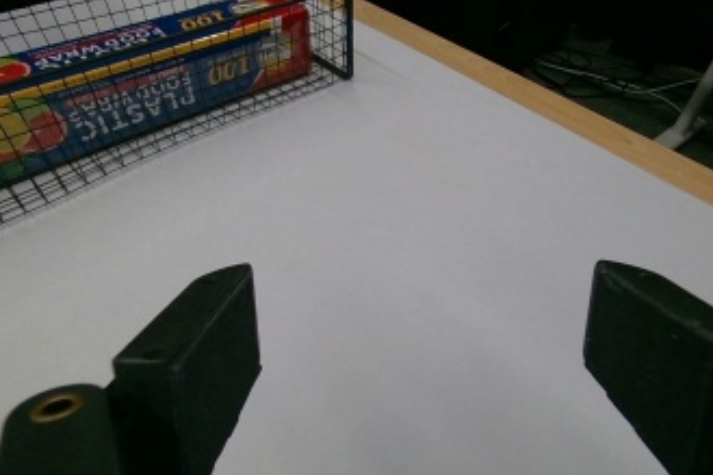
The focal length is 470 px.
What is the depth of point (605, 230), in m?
0.307
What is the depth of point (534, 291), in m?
0.271
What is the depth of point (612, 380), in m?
0.090
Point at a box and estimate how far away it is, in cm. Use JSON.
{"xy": [74, 96], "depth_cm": 30.5}
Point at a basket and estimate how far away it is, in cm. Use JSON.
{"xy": [14, 155], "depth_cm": 30.0}
